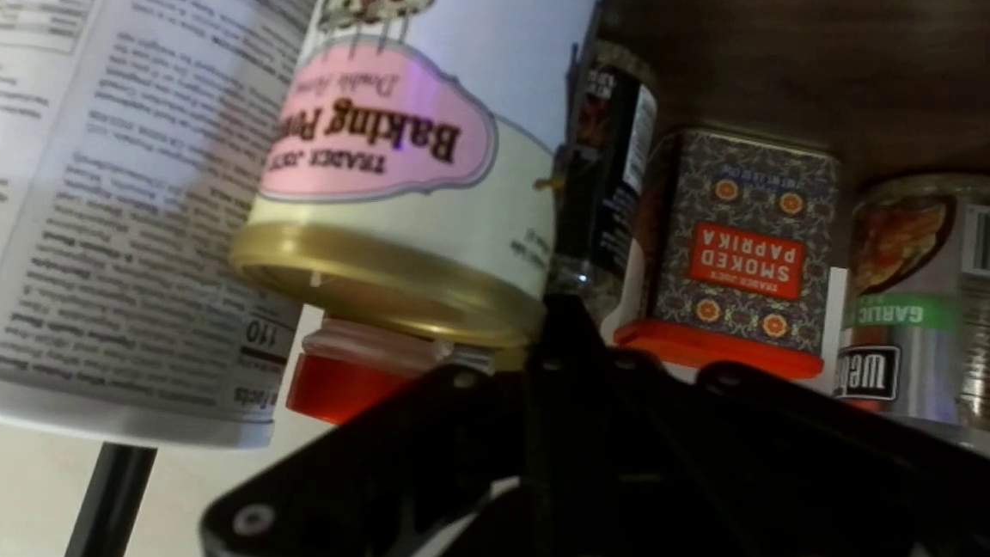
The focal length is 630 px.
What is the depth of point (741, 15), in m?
0.170
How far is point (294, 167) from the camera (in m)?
0.120
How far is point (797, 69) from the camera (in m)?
0.188
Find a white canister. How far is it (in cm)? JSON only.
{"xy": [400, 231], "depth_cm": 11.0}
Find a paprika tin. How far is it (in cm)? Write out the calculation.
Position in the image: (743, 268)
Edge pixels: (665, 241), (829, 275)
Span in the image = √((829 − 665)² + (275 − 241)²) = 167 px
Actual span ≈ 5.7 cm
Depth = focal length × actual span / span in the image = 630 × 5.7 / 167 = 21.5 cm
